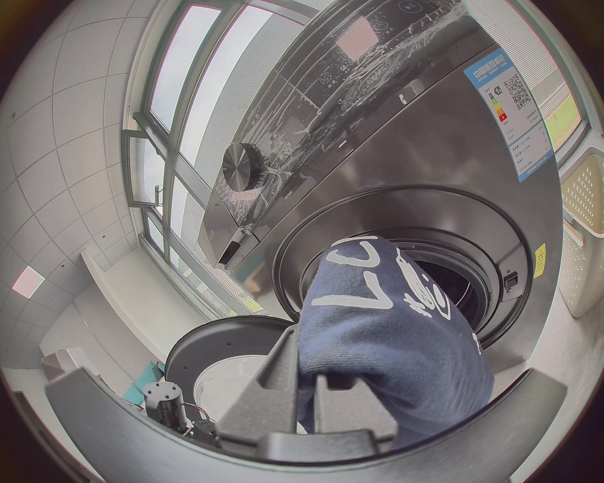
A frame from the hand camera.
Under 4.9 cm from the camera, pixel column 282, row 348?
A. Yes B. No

B. No

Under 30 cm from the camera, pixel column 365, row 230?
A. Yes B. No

A. Yes

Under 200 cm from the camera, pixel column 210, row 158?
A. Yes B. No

A. Yes

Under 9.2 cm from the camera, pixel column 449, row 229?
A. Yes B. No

B. No

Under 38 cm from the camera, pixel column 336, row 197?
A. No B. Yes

B. Yes

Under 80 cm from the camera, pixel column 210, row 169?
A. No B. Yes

A. No

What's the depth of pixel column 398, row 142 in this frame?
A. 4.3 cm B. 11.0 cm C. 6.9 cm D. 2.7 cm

B. 11.0 cm

